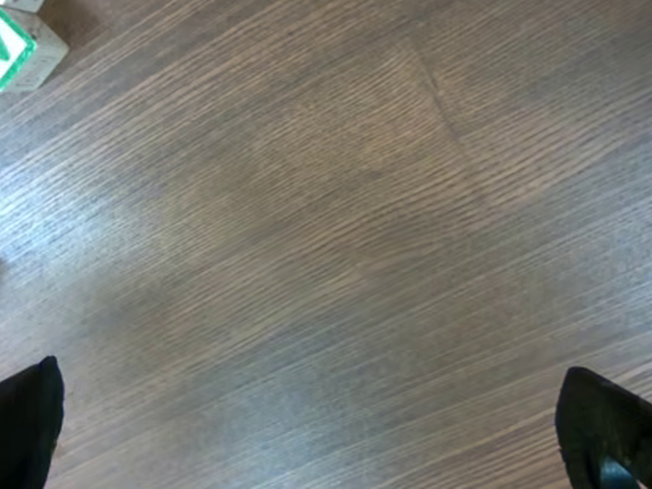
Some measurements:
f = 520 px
> If I want the fingers aimed exactly at the green-lettered cube seen at (7, 45), how do I shift them without going forward? Roughly is fine.
left 5 inches, up 2 inches
> Would the gripper still be short of the green-lettered cube seen at (7, 45) after advancing 2.6 inches in the direction it points? (Y/N)
Y
